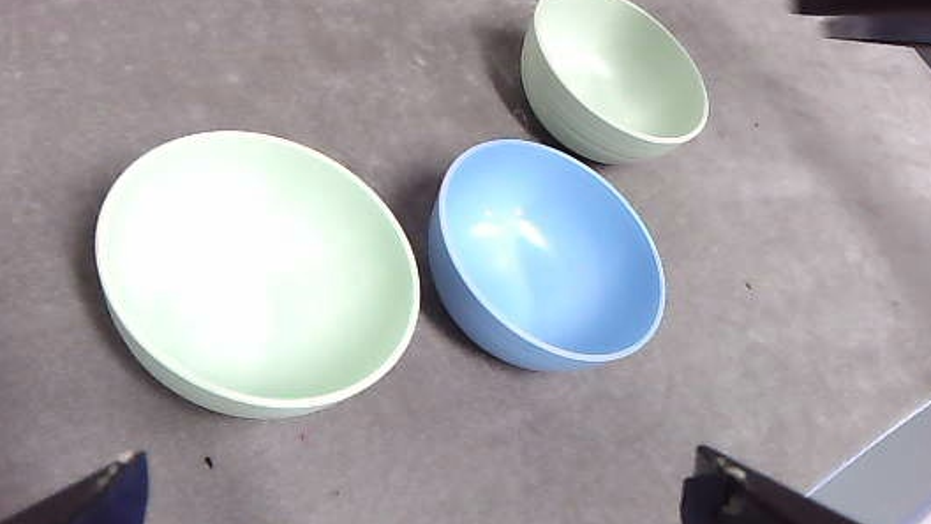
<question>how far left or right do the fingers have to go to be in line with the blue bowl @ (549, 253)
Use cm.</question>
<answer>Centering the tool tip on the blue bowl @ (549, 253) calls for a sideways translation of 7.7 centimeters to the right.</answer>
<question>If we only count the gripper's forward direction, how far is the blue bowl @ (549, 253) from the fingertips in cm?</question>
<answer>The fingertips would draw level with the blue bowl @ (549, 253) after a forward move of 34.5 centimeters.</answer>
